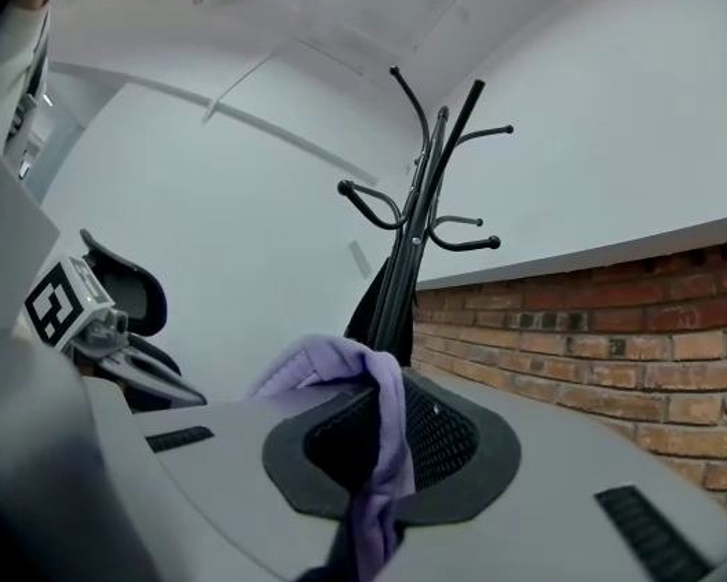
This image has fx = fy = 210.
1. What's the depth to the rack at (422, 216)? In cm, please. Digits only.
29.4
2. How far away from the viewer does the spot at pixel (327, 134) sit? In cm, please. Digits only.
117.8
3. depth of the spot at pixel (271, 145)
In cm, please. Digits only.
110.3
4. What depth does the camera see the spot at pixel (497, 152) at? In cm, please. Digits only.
53.9
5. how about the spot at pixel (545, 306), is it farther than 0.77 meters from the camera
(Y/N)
N.
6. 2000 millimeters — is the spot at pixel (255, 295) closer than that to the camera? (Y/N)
Y.
